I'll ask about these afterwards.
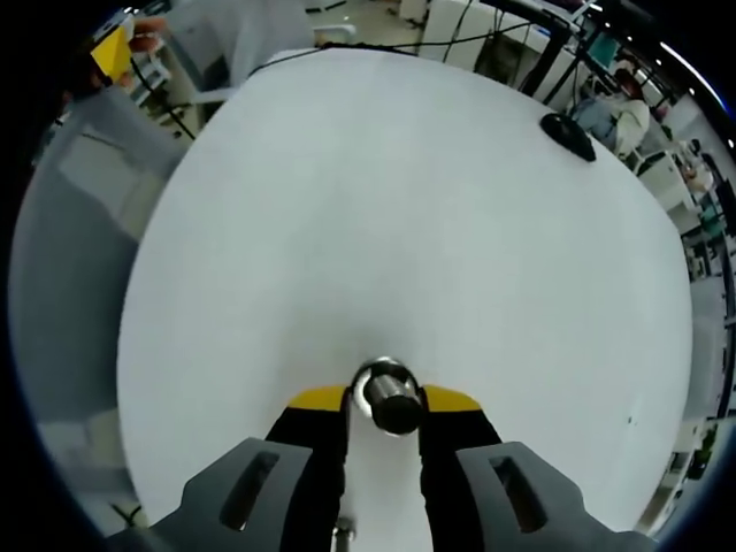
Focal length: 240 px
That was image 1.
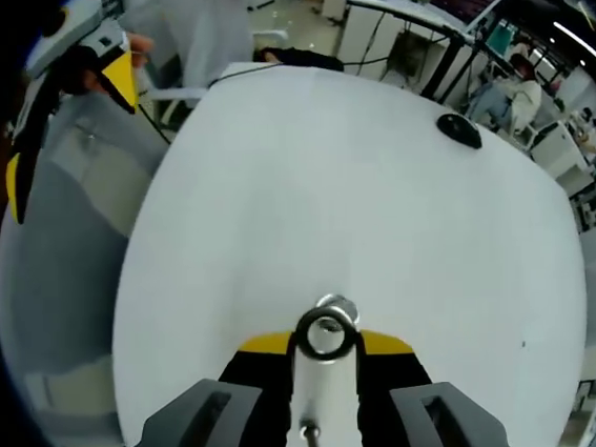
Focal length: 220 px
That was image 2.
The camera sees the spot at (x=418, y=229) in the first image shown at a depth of 17.1 cm.
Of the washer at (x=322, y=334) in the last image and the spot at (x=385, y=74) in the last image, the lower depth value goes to the washer at (x=322, y=334) in the last image.
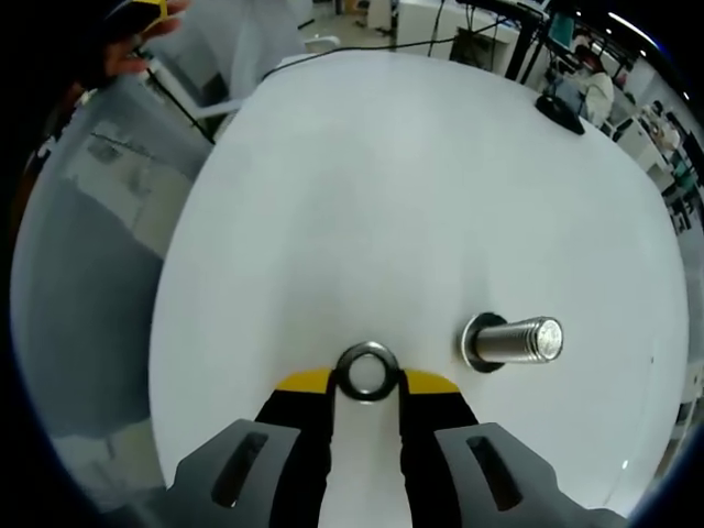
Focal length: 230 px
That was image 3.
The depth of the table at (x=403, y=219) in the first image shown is 17.2 cm.
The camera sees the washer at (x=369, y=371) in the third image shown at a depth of 12.2 cm.
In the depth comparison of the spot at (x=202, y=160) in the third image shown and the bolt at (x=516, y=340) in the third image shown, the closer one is the bolt at (x=516, y=340) in the third image shown.
